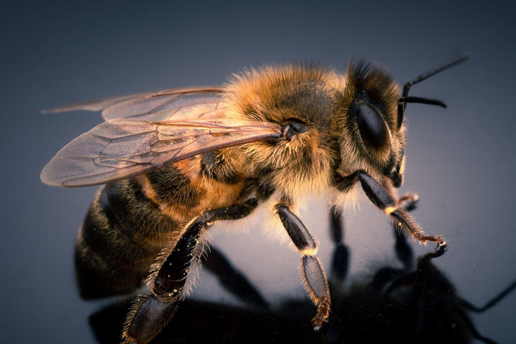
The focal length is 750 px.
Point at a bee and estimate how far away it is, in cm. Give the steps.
Position in the image: (227, 174)
Edge pixels: (77, 236), (466, 58)
Span in the image = sqrt((466 - 77)^2 + (236 - 58)^2) = 428 px
True span ≈ 1.4 cm
Depth = focal length * true span / span in the image = 750 * 1.4 / 428 = 2.5 cm
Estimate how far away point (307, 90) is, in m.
0.024
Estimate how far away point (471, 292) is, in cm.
2.1
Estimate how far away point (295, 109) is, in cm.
2.4
